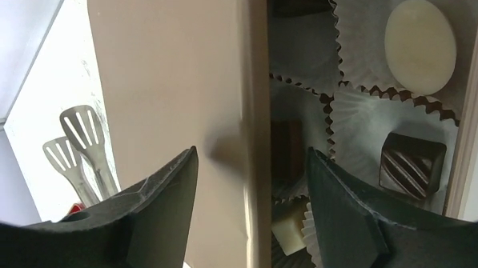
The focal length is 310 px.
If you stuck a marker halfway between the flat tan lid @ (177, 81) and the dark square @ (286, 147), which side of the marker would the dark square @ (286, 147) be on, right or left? Right
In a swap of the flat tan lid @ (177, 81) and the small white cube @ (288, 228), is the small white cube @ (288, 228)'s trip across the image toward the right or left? Left
